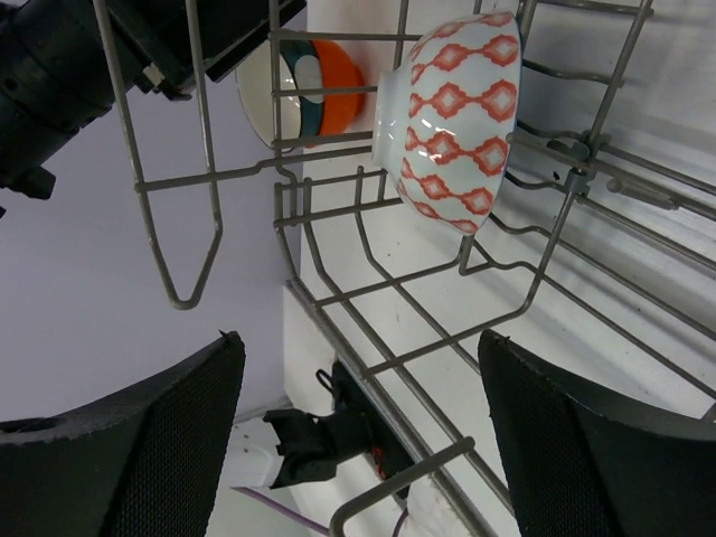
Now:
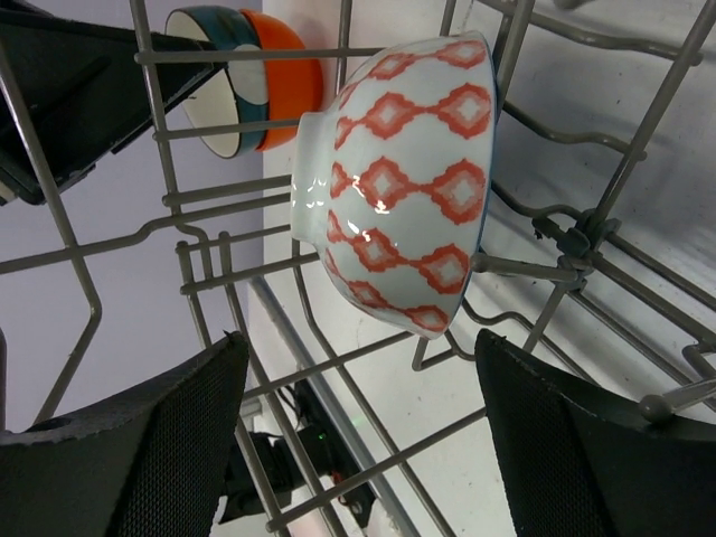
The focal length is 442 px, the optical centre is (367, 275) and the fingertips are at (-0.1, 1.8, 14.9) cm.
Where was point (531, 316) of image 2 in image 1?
[549, 225]
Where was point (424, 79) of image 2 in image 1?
[472, 34]
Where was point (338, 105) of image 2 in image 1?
[410, 59]
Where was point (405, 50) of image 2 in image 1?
[456, 21]
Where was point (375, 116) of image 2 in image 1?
[440, 59]
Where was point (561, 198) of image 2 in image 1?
[566, 125]
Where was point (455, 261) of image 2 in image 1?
[498, 148]
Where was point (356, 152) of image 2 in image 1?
[428, 83]
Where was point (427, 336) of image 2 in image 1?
[476, 223]
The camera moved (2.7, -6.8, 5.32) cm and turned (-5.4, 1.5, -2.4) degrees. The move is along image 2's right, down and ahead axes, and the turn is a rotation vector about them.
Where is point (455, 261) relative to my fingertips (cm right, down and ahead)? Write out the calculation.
Same point in image 1: (498, 148)
Lens distortion: small
Corrected for the turn = (498, 148) rotated by (5.4, -1.5, 2.4) degrees = (496, 108)
Disparity in y = 108 − 261 = -153 px
Pixels from centre = 108 − 275 = -167 px
Depth = (focal length × move down − pixels from centre × move ahead) / disparity = (442 × (-6.8) − (-167) × 5.32) / (-153) = (-3005.6 − (-888.44)) / (-153) = -2117.16 / (-153) = 13.8 cm
Right of the camera = (x − centre x) × depth / focal length = (455 − 367) × 13.8 / 442 = 2.7 cm
Down from the camera = (y − centre y) × depth / focal length = (261 − 275) × 13.8 / 442 = -0.4 cm
From the fingertips = (right, down, depth) − fingertips = (2.7, -0.4, 13.8) − (-0.1, 1.8, 14.9) = (2.8, -2.2, -1.1) cm
Between the fingers? no
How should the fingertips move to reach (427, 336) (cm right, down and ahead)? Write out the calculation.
Same point in image 1: (476, 223)
Lens distortion: small
Corrected for the turn = (476, 223) rotated by (5.4, -1.5, 2.4) degrees = (468, 185)
Disparity in y = 185 − 336 = -151 px
Pixels from centre = 185 − 275 = -90 px
Depth = (focal length × move down − pixels from centre × move ahead) / disparity = (442 × (-6.8) − (-90) × 5.32) / (-151) = (-3005.6 − (-478.8)) / (-151) = -2526.8 / (-151) = 16.7 cm
Right of the camera = (x − centre x) × depth / focal length = (427 − 367) × 16.7 / 442 = 2.3 cm
Down from the camera = (y − centre y) × depth / focal length = (336 − 275) × 16.7 / 442 = 2.3 cm
From the fingertips = (right, down, depth) − fingertips = (2.3, 2.3, 16.7) − (-0.1, 1.8, 14.9) = (2.4, 0.5, 1.8) cm
Between the fingers? maybe
